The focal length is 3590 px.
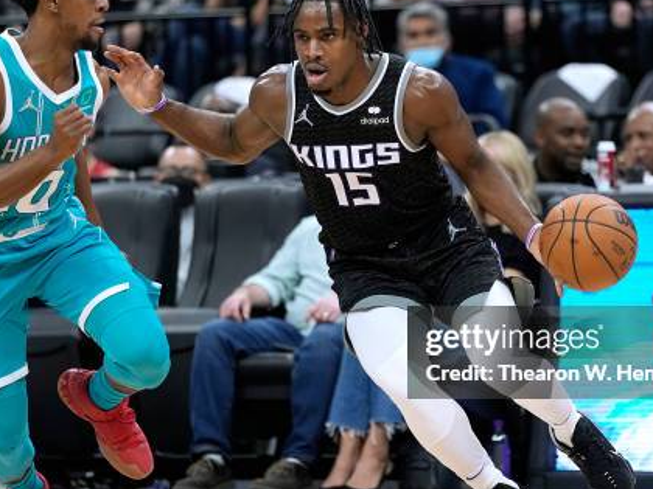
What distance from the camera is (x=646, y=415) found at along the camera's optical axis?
1498 cm

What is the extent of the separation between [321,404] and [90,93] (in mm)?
4070

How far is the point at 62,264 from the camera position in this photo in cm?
1218

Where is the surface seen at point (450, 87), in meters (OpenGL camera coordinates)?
(0.41, 0.52, -11.83)

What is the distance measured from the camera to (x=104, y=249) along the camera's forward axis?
40.5 feet

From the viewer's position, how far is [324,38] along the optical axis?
459 inches

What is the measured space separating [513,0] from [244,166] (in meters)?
2.21

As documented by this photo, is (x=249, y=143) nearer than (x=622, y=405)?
Yes

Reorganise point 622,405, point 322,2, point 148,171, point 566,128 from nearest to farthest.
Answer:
point 322,2 < point 622,405 < point 566,128 < point 148,171

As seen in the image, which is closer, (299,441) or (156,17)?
(299,441)

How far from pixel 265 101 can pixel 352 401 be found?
384 centimetres

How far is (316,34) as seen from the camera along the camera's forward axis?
11.7 m

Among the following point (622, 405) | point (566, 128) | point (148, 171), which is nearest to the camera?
point (622, 405)

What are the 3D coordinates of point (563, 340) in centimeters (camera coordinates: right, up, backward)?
(100, -41, -1519)

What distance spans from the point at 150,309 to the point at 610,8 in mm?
10375

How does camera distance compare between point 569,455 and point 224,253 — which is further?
point 224,253

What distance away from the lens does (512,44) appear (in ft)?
74.1

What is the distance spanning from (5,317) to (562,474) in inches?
149

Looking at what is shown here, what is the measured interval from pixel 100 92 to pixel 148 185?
593 centimetres

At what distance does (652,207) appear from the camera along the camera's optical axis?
15.2 meters

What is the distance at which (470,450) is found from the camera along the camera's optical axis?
1180 centimetres

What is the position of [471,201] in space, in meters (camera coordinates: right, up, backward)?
(0.66, 0.20, -16.22)

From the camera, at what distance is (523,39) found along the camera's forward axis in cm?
2243
